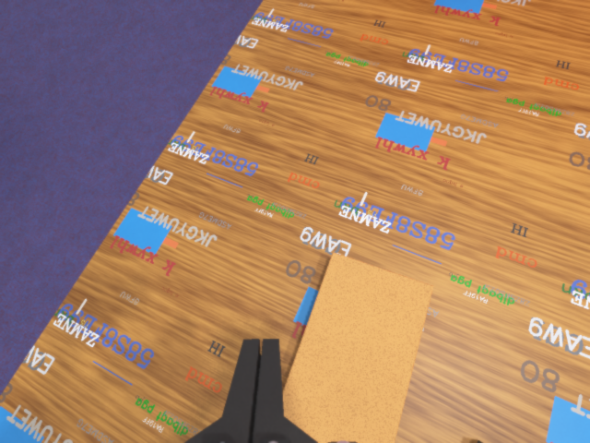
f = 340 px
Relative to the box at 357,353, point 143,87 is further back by 1372 millimetres.
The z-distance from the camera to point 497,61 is 345 millimetres.
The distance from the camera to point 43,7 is 1914 millimetres.
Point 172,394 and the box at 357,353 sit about 146 millimetres from each other.
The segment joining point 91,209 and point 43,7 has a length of 1387 millimetres.
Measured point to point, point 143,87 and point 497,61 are 1635 millimetres apart.
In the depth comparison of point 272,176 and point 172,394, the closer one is point 172,394.
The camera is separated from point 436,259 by 279 millimetres.
